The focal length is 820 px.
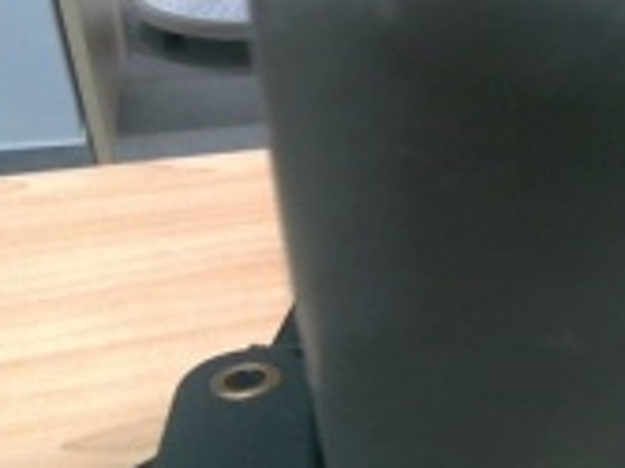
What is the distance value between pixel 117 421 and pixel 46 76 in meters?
1.237

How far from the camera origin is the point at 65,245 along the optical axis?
37.8 cm

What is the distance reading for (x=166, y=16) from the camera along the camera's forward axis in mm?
1861

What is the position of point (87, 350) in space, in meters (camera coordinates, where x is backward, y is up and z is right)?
(-0.324, -0.042, -0.078)

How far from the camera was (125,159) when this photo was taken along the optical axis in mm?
1564

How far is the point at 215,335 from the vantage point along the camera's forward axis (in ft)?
1.071

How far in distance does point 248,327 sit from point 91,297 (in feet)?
0.216

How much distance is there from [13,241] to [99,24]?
1298mm

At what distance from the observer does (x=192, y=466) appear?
72 mm

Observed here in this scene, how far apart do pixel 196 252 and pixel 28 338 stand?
2.86 inches

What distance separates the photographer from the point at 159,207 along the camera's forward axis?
0.398 m

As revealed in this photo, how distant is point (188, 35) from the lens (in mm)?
2016

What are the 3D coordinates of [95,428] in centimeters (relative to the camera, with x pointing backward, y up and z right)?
(-29.3, -6.4, -6.8)

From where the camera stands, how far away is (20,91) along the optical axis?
1.445 m

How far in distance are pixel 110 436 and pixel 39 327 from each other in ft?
0.215

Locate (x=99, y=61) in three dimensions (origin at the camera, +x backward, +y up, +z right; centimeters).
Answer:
(-154.6, 30.7, -36.3)

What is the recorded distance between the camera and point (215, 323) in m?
0.332
